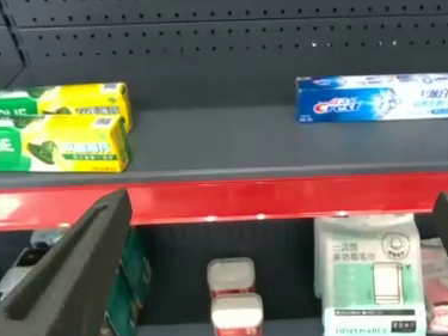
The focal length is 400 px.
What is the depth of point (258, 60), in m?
0.593
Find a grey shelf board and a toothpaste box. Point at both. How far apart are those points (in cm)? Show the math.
Grey shelf board: pixel (233, 142), depth ~ 41.7 cm
Toothpaste box: pixel (368, 98), depth ~ 42.7 cm
Difference in the image plane ~ 15.4 cm
Depth difference = 42.7 - 41.7 = 1.0 cm
Distance = sqrt(difference in the image plane**2 + depth difference**2) = sqrt(15.4**2 + 1.0**2) = 15.4 cm
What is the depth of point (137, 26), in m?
0.579
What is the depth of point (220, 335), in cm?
66.2
